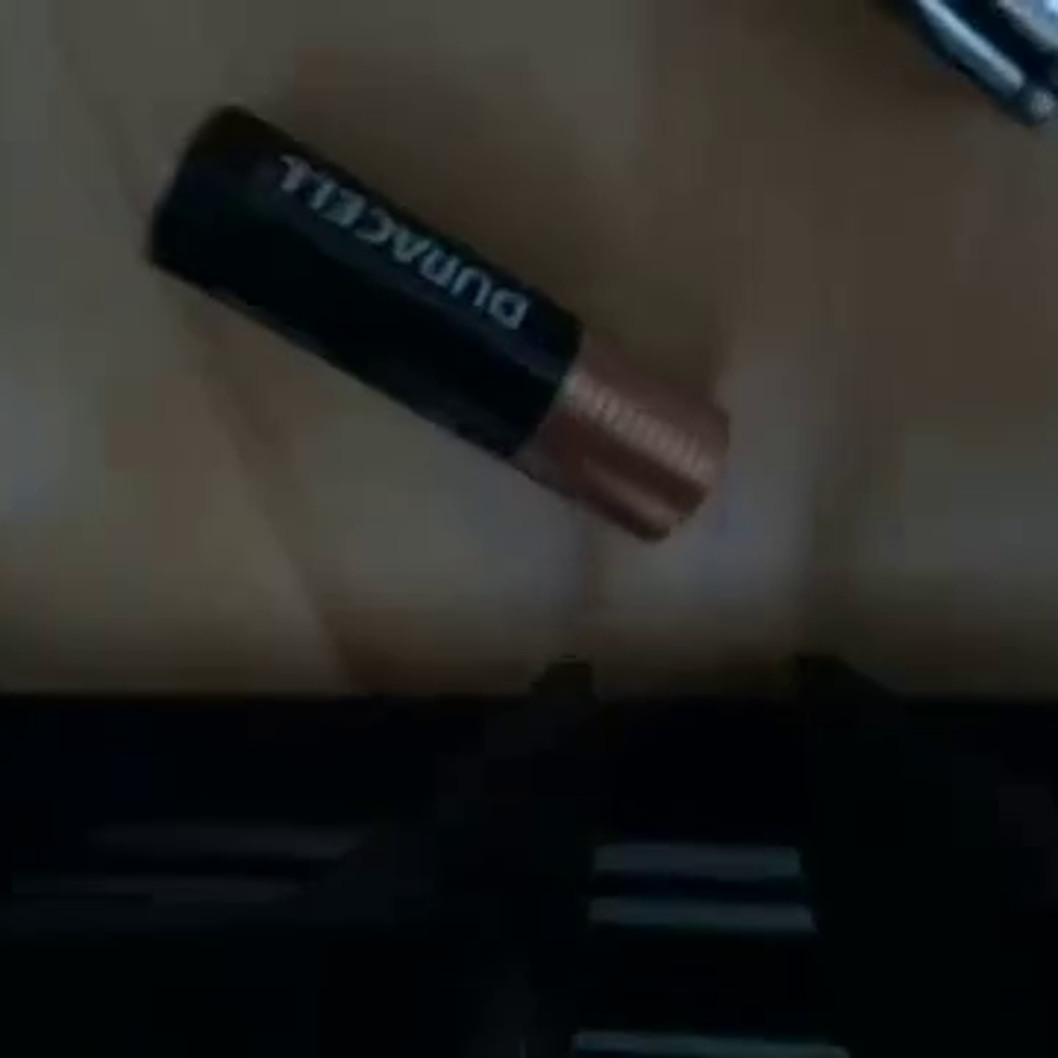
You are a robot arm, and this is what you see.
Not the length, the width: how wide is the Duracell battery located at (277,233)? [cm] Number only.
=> 1.3
